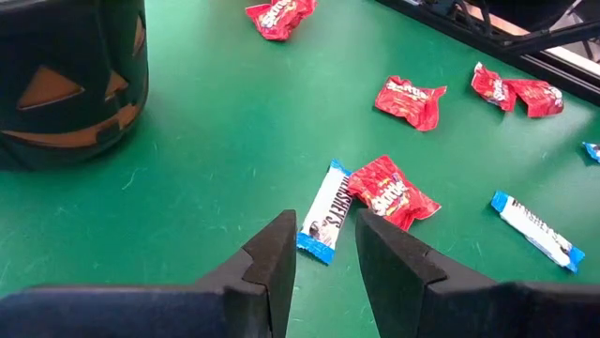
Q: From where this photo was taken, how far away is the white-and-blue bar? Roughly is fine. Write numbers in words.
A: twenty-five centimetres
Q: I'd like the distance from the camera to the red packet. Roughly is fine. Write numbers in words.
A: twenty-seven centimetres
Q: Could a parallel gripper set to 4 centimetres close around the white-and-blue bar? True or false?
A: true
